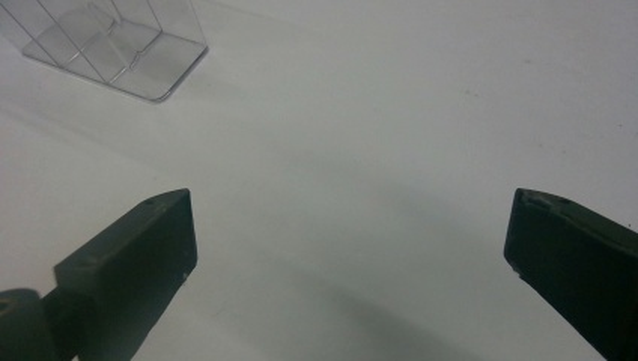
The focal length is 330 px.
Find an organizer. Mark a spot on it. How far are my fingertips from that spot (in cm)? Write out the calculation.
Where the fingertips would meet: pixel (344, 199), depth ≈ 11.2 cm
Organizer: pixel (127, 42), depth ≈ 23.9 cm
Ahead = object depth - fingertip depth = 23.9 - 11.2 = 12.7 cm
Right of the fingertips ≈ -15.0 cm
Down from the fingertips ≈ -10.8 cm
Total distance = √(ahead² + right² + down²) = √(12.7² + (-15.0)² + (-10.8)²) = 22.4 cm
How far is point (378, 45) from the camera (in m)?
0.226
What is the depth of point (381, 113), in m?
0.198
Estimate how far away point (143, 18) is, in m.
0.254
